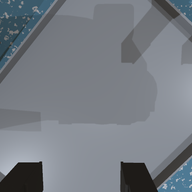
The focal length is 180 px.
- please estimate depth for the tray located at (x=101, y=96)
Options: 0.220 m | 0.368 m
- 0.220 m
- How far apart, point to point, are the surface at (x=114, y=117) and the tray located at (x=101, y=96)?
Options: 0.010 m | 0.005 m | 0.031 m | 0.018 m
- 0.031 m
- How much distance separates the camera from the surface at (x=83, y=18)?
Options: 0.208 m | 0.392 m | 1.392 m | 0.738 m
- 0.208 m
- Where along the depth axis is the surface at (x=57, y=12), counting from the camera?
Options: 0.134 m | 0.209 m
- 0.209 m
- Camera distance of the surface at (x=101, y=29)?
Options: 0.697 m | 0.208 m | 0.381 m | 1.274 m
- 0.208 m
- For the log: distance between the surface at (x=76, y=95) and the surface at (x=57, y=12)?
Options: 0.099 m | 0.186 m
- 0.099 m
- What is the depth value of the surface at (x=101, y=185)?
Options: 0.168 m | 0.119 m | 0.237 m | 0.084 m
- 0.237 m
